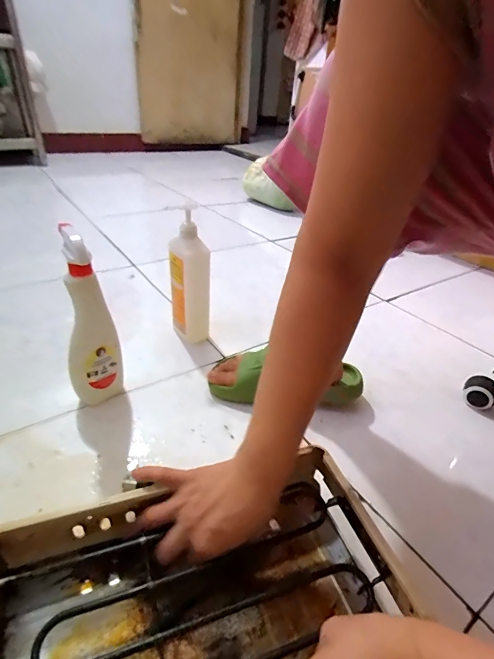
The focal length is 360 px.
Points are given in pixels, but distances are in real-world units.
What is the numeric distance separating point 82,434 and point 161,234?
4.163 ft

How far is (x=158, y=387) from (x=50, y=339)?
9.72 inches

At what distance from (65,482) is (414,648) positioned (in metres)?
0.41

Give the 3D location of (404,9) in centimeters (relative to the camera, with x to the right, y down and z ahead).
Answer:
(9.0, -18.3, 20.5)

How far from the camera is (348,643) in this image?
0.24 meters

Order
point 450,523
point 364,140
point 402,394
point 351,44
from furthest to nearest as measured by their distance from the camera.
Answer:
1. point 402,394
2. point 450,523
3. point 364,140
4. point 351,44

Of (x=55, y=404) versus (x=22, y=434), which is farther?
(x=55, y=404)

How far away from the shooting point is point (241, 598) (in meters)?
0.35

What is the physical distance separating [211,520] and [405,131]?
1.133 feet

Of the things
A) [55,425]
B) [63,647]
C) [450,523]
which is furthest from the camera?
[55,425]

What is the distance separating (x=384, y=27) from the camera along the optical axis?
0.21 meters

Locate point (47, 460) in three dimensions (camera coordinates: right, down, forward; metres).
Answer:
(-0.268, 0.175, 0.481)

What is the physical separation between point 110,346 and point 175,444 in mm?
176

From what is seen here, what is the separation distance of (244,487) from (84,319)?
1.021 feet

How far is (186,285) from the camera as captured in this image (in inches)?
25.11

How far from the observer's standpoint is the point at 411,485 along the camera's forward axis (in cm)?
51.1

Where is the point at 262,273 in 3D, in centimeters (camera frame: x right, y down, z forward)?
(4.3, -15.9, 101.0)

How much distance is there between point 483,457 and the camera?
0.56m

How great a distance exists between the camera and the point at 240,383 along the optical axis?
564 millimetres

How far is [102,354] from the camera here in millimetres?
533

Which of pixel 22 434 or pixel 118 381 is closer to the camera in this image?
pixel 22 434

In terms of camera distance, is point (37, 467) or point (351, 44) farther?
point (37, 467)

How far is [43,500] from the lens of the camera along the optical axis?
0.43 metres
